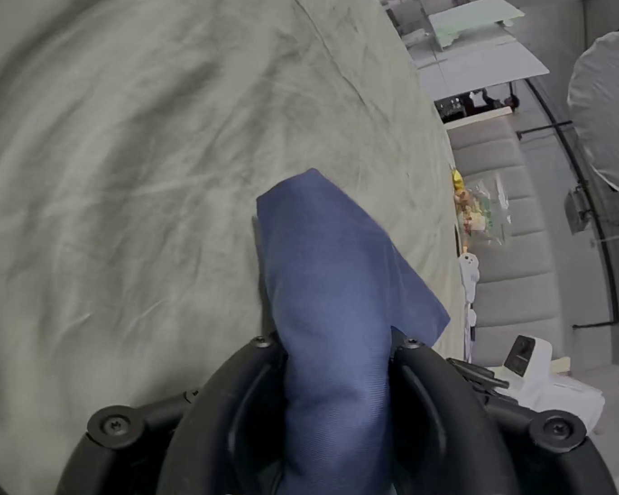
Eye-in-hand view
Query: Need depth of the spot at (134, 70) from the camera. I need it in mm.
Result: ~66mm
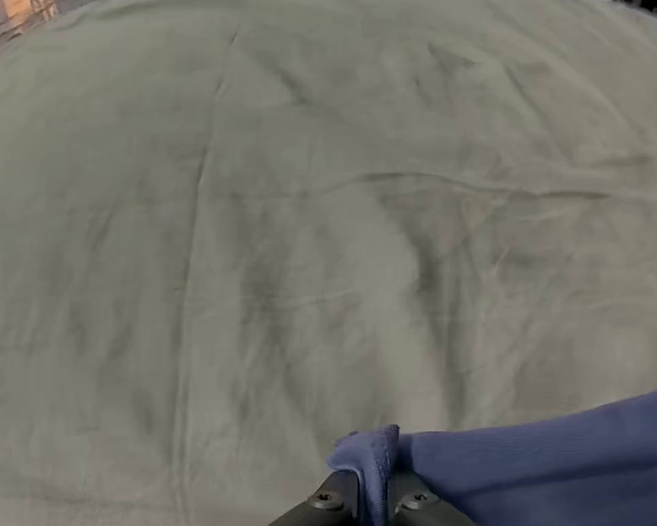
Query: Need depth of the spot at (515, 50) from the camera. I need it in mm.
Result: ~308mm
